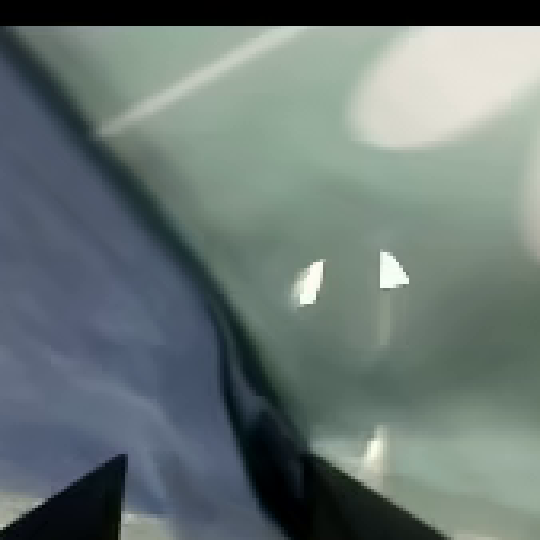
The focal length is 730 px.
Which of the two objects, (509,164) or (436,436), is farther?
(436,436)

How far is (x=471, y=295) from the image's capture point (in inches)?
5.61

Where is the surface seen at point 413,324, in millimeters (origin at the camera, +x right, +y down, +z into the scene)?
(30, 11, 153)

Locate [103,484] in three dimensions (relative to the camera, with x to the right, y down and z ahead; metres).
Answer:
(-0.038, 0.050, 0.164)

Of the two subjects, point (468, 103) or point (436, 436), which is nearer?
point (468, 103)

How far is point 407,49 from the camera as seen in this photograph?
0.115 m

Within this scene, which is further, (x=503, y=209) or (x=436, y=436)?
(x=436, y=436)

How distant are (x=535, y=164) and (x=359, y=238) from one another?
35mm

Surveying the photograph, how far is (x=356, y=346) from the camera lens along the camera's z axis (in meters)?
0.165

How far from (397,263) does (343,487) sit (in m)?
0.057

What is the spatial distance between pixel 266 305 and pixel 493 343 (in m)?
0.049

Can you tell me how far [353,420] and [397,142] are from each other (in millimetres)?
83

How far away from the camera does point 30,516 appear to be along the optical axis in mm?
143

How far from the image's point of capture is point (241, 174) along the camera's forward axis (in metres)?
0.144

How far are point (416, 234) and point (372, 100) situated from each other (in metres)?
0.028

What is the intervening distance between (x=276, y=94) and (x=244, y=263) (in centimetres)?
4.4

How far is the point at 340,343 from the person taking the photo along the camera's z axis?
6.56 inches

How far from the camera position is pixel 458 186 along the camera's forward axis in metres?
0.127

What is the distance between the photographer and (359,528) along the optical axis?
5.74 inches

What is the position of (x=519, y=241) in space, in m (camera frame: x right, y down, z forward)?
(0.042, -0.005, 0.130)

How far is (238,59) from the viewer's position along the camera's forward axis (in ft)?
0.415
